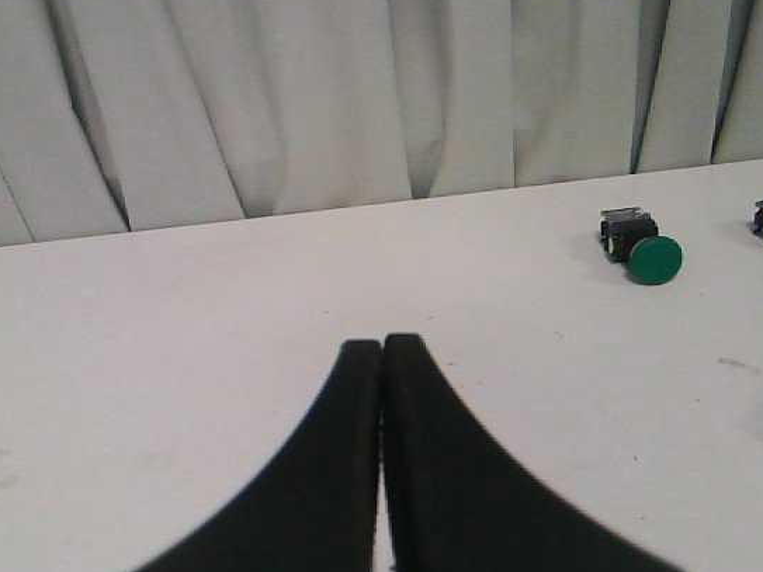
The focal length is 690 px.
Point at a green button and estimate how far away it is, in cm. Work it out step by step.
Location: (656, 256)
Edge pixels: (655, 236), (655, 284)
Size in the image = 284 - 236 = 48 px
True size: about 3.6 cm
Distance = focal length * true size / size in the image = 690 * 3.6 / 48 = 51.8 cm
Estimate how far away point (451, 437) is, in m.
0.084
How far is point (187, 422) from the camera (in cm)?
42.2
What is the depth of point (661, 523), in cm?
32.6
